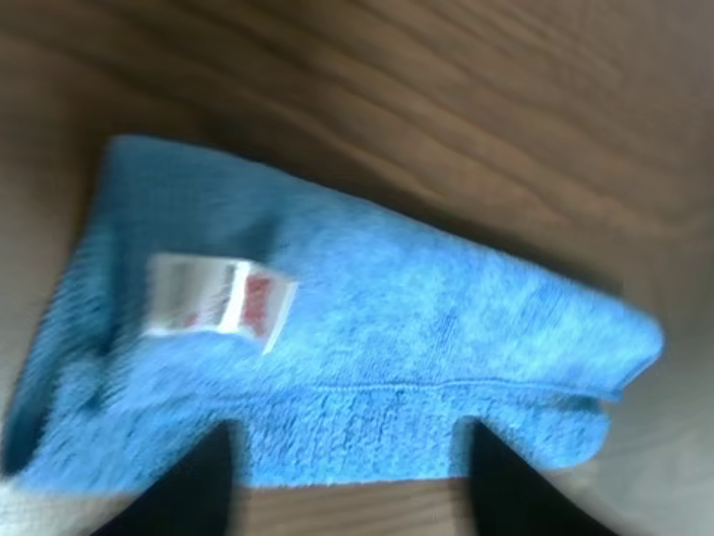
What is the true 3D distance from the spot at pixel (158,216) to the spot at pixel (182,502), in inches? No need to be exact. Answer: approximately 3 inches
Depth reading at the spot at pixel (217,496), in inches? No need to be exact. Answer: approximately 3 inches
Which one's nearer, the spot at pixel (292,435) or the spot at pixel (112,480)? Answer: the spot at pixel (112,480)
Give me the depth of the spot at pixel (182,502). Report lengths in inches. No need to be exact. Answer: approximately 3 inches
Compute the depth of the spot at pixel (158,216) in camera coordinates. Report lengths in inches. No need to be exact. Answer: approximately 5 inches
